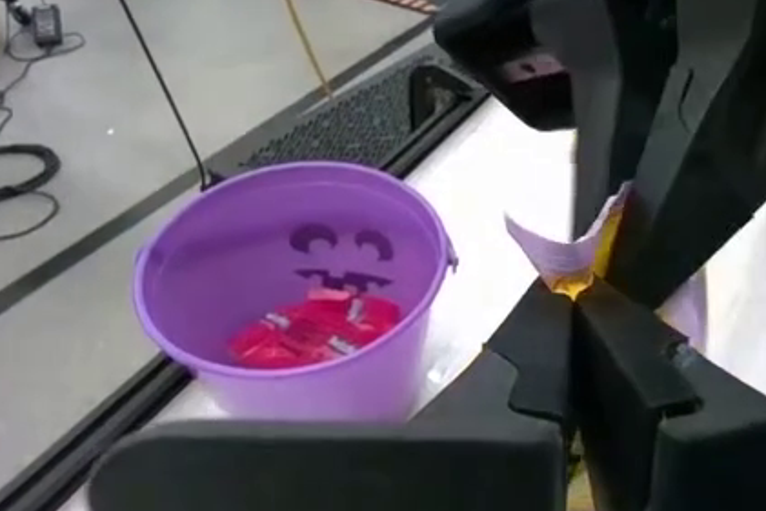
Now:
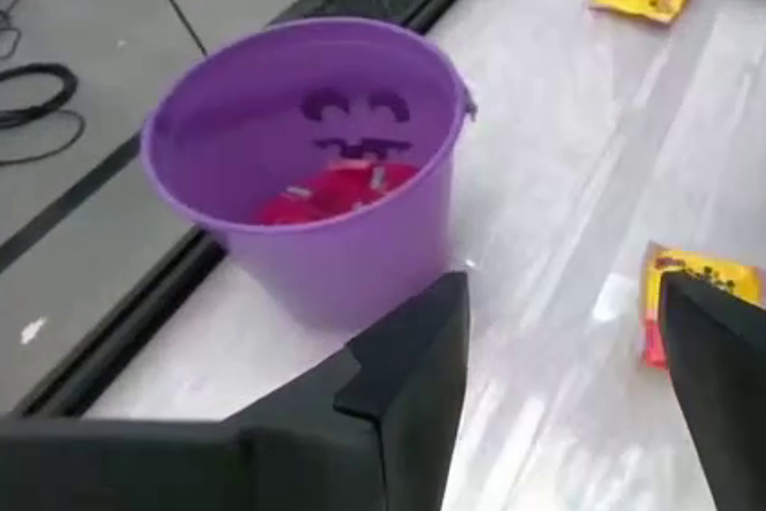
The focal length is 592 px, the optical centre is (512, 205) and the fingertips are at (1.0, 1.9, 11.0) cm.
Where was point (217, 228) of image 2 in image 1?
[192, 362]
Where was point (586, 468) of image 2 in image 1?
out of view
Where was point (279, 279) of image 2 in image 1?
[251, 415]
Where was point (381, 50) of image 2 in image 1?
[372, 194]
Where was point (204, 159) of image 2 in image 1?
[190, 288]
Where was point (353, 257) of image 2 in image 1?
[326, 401]
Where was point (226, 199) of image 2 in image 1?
[204, 325]
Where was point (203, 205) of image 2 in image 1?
[181, 336]
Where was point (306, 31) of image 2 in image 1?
[303, 173]
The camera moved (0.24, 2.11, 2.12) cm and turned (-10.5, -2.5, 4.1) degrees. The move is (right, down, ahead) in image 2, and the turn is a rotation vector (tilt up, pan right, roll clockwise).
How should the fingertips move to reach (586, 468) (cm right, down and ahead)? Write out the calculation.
In image 1: out of view, so can't triangulate
Depth by eye ~ 28.5 cm
Right of the camera = (x - centre x) * depth / focal length = (586 - 512) * 28.5 / 592 = 3.6 cm
Down from the camera = (y - centre y) * depth / focal length = (468 - 205) * 28.5 / 592 = 12.7 cm
From the fingertips = (right, down, depth) - fingertips = (3.6, 12.7, 28.5) - (1.0, 1.9, 11.0) = (2.6, 10.8, 17.5) cm
Between the fingers? no
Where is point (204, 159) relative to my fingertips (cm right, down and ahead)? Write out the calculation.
In image 1: (190, 288)
Lens distortion: small
Without the rotation = (190, 288) rotated by (10.5, 2.5, -4.1) degrees = (229, 200)
Parallax in y = 200 - 159 = 41 px
Pixels from centre = 200 - 205 = -5 px
Depth = (focal length * move down - pixels from centre * move ahead) / parallax = (592 * 2.11 - (-5) * 2.12) / 41 = (1249.12 - (-10.6)) / 41 = 1259.72 / 41 = 30.7 cm
Right of the camera = (x - centre x) * depth / focal length = (204 - 512) * 30.7 / 592 = -16.0 cm
Down from the camera = (y - centre y) * depth / focal length = (159 - 205) * 30.7 / 592 = -2.4 cm
From the fingertips = (right, down, depth) - fingertips = (-16.0, -2.4, 30.7) - (1.0, 1.9, 11.0) = (-17.0, -4.3, 19.7) cm
Between the fingers? no
